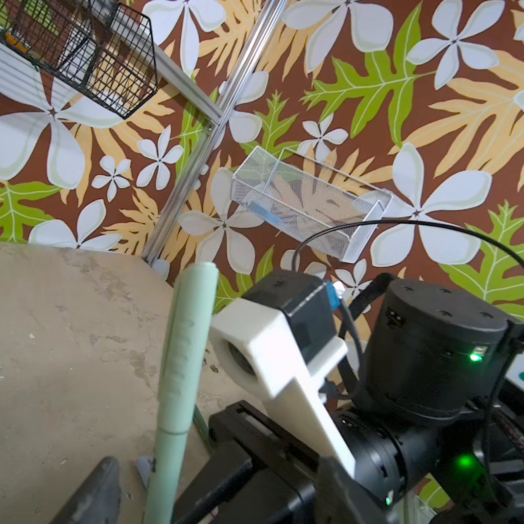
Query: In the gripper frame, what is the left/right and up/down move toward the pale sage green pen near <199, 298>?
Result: To center the pale sage green pen near <199, 298> on the tool axis, the gripper moves 0.4 centimeters left and 4.5 centimeters up.
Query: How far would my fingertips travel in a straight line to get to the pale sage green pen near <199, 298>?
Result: Around 4.9 centimeters to the pale sage green pen near <199, 298>.
